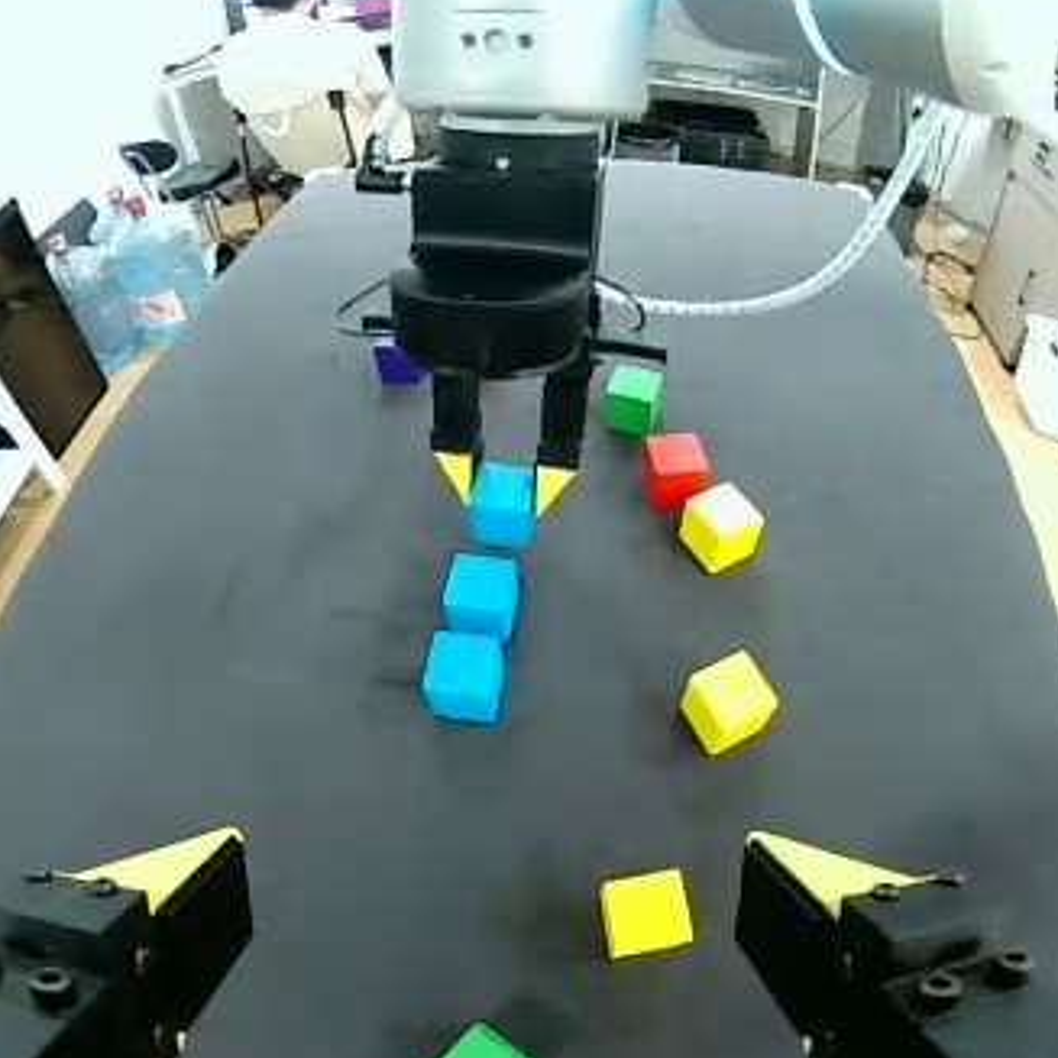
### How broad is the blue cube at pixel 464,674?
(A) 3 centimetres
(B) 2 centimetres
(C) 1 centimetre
(A)

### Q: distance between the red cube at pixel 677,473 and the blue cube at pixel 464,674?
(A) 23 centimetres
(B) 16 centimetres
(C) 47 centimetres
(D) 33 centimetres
(B)

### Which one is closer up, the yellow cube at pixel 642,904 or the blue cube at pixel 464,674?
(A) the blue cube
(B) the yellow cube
(B)

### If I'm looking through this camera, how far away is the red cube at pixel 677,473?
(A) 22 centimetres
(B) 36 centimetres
(B)

